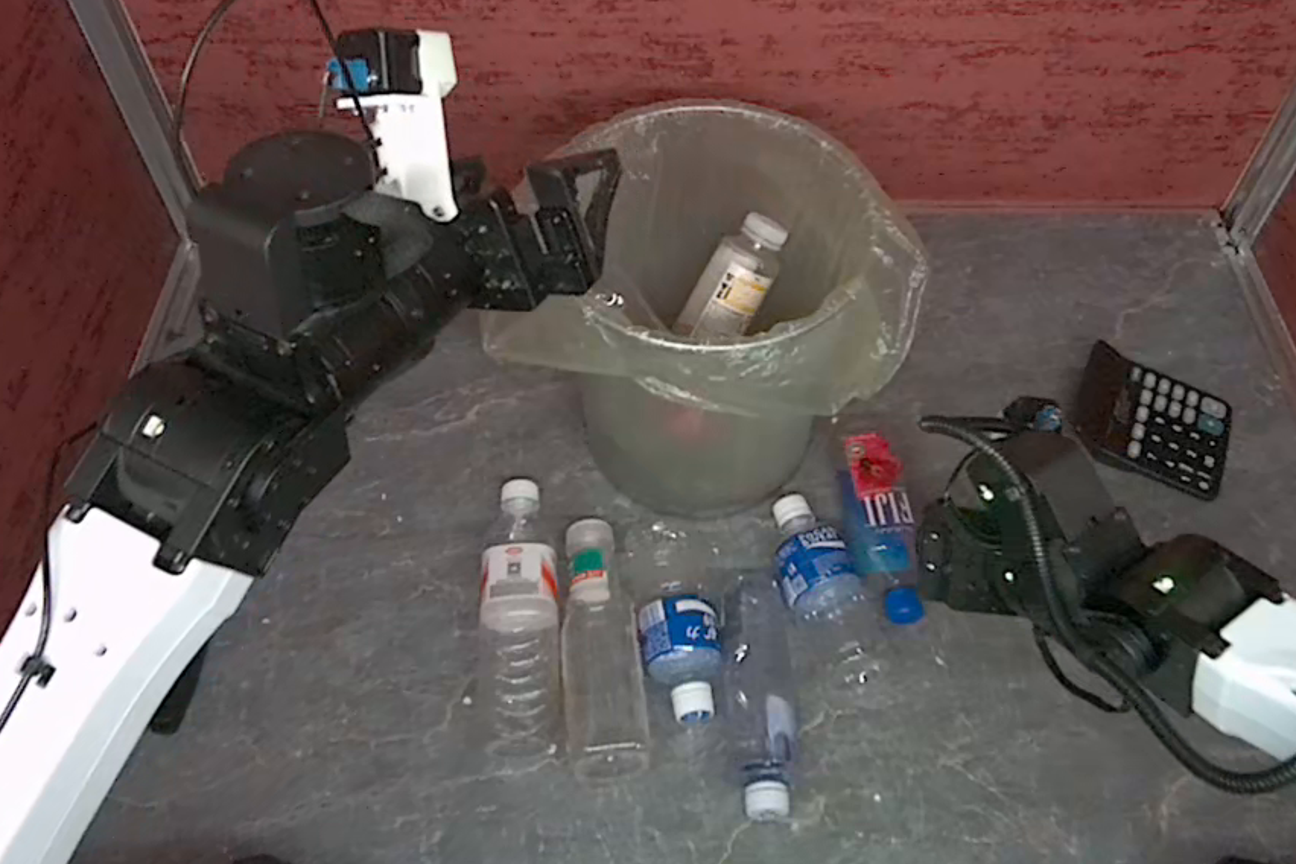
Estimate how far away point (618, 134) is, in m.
0.910
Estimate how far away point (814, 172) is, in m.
0.902
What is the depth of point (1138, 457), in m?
1.010
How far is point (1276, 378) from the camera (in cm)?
111.2
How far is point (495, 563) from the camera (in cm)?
91.0
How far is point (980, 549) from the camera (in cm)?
74.3
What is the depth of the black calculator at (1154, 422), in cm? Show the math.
Physical span ≈ 14.3 cm
Opposite edges: (1082, 393), (1227, 451)
Span in pixels = √((1227 − 1082)² + (451 − 393)²) = 156 px
Focal length ≈ 1100 px
Distance = focal length × physical span / span in pixels = 1100 × 14.3 / 156 = 100.8 cm
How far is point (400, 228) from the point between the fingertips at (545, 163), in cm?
12.3
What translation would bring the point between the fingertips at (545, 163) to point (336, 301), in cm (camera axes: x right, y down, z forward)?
-6.6, 8.1, -17.4
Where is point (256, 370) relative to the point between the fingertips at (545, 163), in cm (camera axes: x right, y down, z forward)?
-10.2, 10.9, -16.6
